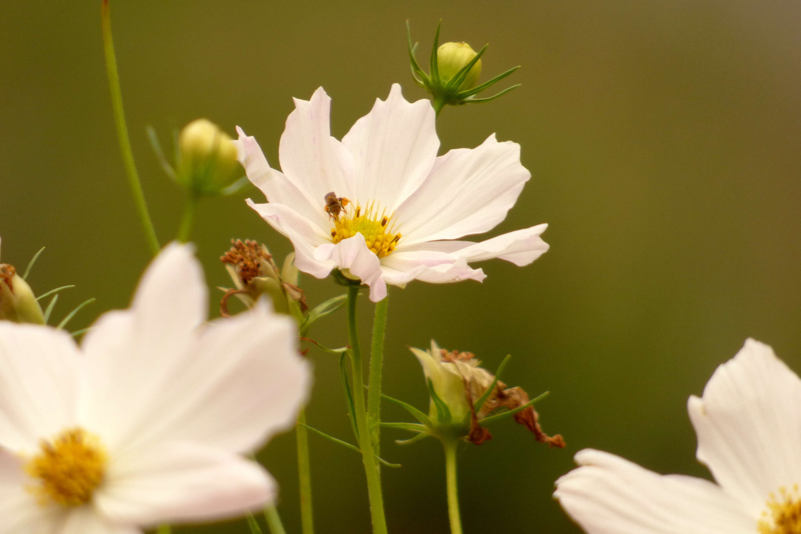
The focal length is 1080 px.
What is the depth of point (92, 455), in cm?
16.2
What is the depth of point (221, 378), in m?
0.15
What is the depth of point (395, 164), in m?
0.26
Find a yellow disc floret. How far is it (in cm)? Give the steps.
Pixel: (67, 468)
Endpoints: (38, 497), (98, 439)
Apparent span = √((98 - 38)² + (497 - 439)²) = 83 px
Physical span ≈ 1.2 cm
Distance from the camera = focal length × physical span / apparent span = 1080 × 1.2 / 83 = 15.6 cm
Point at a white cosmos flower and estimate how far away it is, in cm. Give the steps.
Pixel: (388, 194)
Endpoints: (242, 163), (545, 228)
Apparent span = √((545 - 242)² + (228 - 163)²) = 310 px
Physical span ≈ 7.5 cm
Distance from the camera = focal length × physical span / apparent span = 1080 × 7.5 / 310 = 26.1 cm
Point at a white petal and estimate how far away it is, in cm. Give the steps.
Pixel: (143, 347)
Endpoints: (102, 437), (191, 246)
Apparent span = √((191 - 102)² + (437 - 246)²) = 211 px
Physical span ≈ 3.1 cm
Distance from the camera = focal length × physical span / apparent span = 1080 × 3.1 / 211 = 15.9 cm
